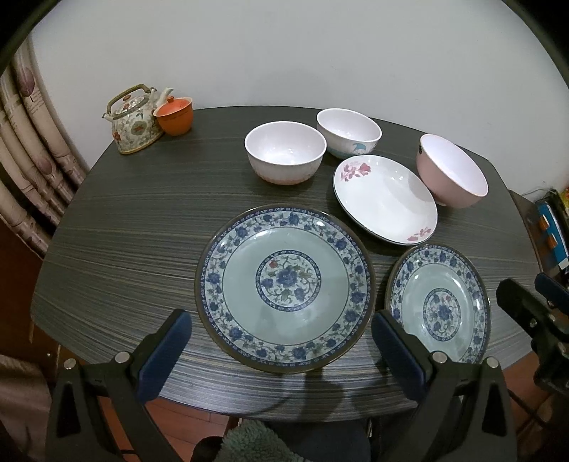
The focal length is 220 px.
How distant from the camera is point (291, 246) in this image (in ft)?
0.860

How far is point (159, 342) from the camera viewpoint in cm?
7.2

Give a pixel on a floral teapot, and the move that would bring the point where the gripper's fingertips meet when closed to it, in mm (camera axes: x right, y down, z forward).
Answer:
[133, 121], offset (-307, -290, 193)

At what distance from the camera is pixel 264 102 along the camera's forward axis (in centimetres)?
45.3

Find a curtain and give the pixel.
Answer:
(25, 149)

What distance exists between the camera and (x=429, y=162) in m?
0.257

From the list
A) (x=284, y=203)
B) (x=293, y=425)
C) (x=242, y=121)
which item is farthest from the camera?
(x=242, y=121)

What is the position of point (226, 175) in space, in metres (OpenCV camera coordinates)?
(-0.088, -0.109, 0.330)

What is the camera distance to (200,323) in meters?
0.218

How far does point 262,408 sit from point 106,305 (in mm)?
237

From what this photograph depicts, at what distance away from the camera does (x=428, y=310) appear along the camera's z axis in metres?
0.222

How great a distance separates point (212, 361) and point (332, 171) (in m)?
0.322

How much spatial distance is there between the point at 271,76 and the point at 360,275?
1.505 ft

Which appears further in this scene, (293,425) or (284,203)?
(284,203)

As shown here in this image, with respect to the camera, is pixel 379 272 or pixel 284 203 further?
pixel 284 203

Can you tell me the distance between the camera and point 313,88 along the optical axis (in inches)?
16.20

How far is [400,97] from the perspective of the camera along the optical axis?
1.264ft

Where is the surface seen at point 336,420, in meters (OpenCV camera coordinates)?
(0.057, 0.185, 0.168)

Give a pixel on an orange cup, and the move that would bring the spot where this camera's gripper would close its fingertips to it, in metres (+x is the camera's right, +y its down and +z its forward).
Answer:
[174,114], offset (-0.210, -0.290, 0.207)

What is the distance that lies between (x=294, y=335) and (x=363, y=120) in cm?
37.4
